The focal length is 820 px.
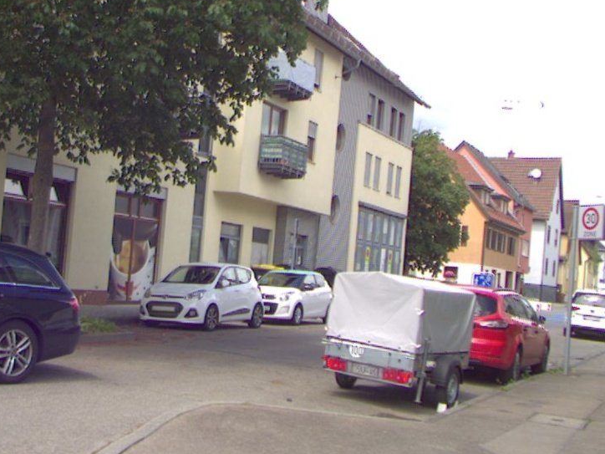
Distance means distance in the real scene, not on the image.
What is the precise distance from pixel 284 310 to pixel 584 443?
13.6 m

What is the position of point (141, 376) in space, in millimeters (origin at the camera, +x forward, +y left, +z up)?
(10106, 2014, -1804)

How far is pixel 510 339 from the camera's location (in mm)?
13646

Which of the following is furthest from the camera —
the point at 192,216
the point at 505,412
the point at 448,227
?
the point at 448,227

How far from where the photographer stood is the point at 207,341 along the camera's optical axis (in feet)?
51.2

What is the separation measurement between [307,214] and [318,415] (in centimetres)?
2585

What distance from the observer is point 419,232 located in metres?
48.6

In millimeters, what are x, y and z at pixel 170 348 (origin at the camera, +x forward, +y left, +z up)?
(13707, 2215, -1970)

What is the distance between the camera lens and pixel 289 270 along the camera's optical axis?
27.6m

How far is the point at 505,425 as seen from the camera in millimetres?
9413

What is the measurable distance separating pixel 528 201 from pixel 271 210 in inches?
2005

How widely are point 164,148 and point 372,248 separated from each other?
27.2 meters

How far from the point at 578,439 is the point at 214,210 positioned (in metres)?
20.4

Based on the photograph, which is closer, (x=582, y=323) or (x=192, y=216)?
(x=192, y=216)

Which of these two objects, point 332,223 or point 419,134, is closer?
point 332,223

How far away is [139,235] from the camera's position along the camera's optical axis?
22.2 metres

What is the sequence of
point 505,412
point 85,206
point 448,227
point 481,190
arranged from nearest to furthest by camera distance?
point 505,412 → point 85,206 → point 448,227 → point 481,190

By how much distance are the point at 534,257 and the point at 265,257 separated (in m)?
49.8

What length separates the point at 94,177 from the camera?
20.0m

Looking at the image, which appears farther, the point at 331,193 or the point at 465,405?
the point at 331,193

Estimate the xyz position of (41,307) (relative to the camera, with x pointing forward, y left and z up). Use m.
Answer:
(8.46, 2.78, -0.83)

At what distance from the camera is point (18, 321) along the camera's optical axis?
27.7 feet

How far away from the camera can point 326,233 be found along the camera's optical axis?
119 feet
